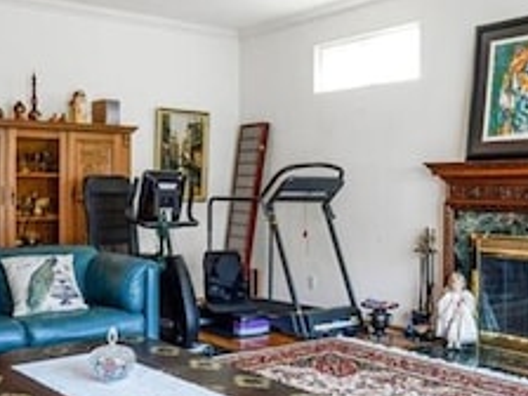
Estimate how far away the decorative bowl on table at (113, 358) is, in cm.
261.3
